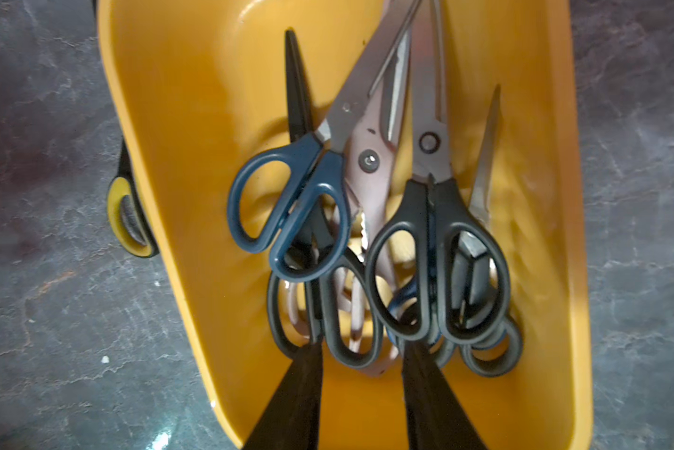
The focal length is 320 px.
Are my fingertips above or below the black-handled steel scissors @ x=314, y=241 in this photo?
In the photo, the fingertips are below the black-handled steel scissors @ x=314, y=241.
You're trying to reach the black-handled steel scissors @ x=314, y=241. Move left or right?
Left, that's it.
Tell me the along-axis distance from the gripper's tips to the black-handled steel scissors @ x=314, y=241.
Close to 8.3 cm.
